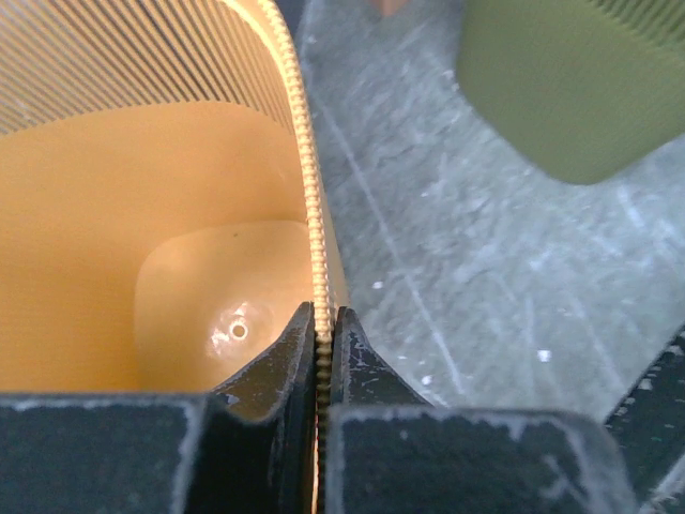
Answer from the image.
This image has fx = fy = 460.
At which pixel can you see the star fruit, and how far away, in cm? No star fruit in view.
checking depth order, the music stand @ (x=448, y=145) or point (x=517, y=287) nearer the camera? Not in view.
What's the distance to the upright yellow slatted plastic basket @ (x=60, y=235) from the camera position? 24.4 cm.
